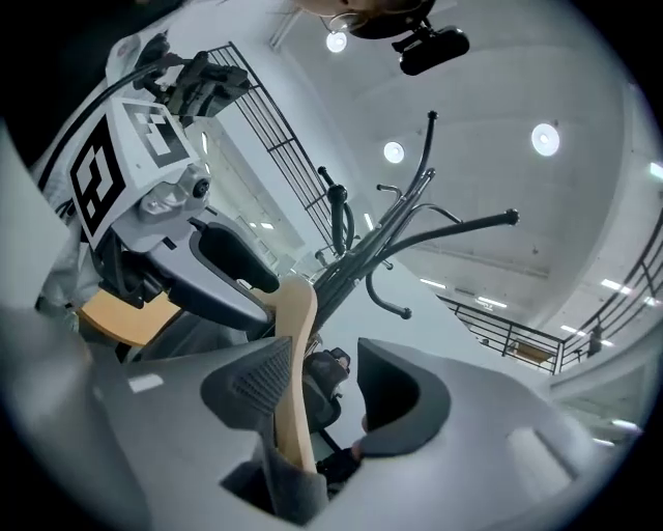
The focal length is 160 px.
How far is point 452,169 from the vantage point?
3.08 meters

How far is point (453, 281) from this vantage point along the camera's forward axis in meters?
5.38

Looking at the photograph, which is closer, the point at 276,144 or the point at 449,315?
the point at 449,315

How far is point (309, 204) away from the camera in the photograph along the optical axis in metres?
3.70

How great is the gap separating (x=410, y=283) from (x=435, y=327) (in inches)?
35.25

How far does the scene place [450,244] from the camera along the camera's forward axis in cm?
470.1

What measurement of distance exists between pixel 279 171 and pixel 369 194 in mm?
3281

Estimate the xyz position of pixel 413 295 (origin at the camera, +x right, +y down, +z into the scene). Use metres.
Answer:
(1.395, 0.534, 2.399)

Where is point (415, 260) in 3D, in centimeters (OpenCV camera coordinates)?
(375.9, -9.3, 635.3)

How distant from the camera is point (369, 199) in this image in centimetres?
533.3

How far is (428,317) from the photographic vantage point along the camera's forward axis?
2.02 m

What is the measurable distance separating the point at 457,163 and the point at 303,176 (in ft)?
12.68

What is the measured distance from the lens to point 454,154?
9.041 feet

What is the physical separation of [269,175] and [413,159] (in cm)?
370.0

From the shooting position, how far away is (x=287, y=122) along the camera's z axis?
105.66 inches
